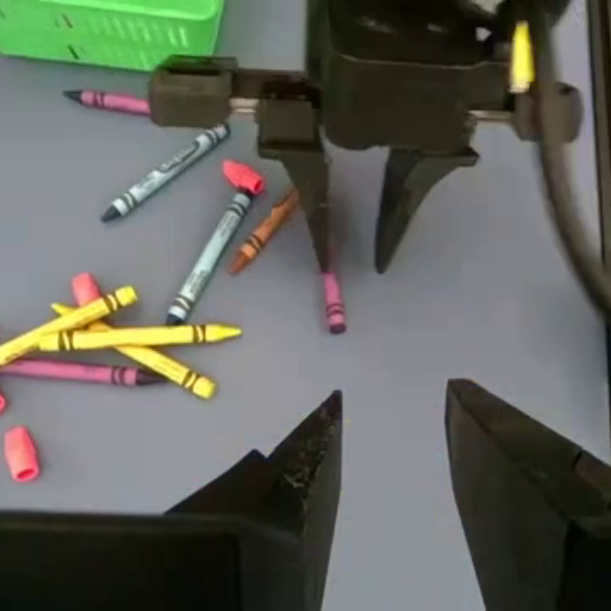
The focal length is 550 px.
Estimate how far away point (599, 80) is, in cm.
36.1
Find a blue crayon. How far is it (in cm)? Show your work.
Location: (150, 180)
Edges: (102, 221), (228, 125)
Apparent size = sqrt((228 - 102)^2 + (221 - 125)^2) = 158 px
Physical size: about 9.0 cm
Distance from the camera = focal length * physical size / apparent size = 550 * 9.0 / 158 = 31.3 cm
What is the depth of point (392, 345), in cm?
28.6
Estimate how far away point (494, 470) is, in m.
0.078
